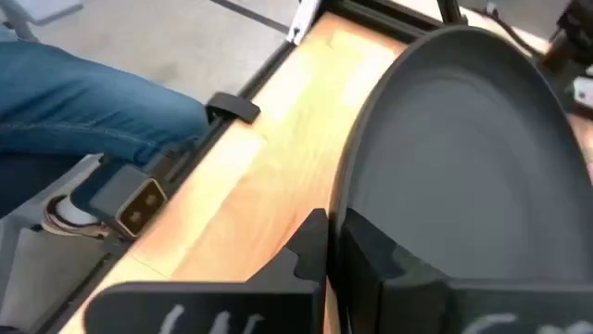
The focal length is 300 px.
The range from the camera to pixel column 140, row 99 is 549 mm.
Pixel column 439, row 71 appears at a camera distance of 151 mm.
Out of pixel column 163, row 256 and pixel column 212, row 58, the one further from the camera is pixel column 212, row 58.
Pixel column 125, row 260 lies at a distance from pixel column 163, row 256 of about 30 mm.
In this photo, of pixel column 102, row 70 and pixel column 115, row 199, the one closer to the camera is pixel column 115, row 199.
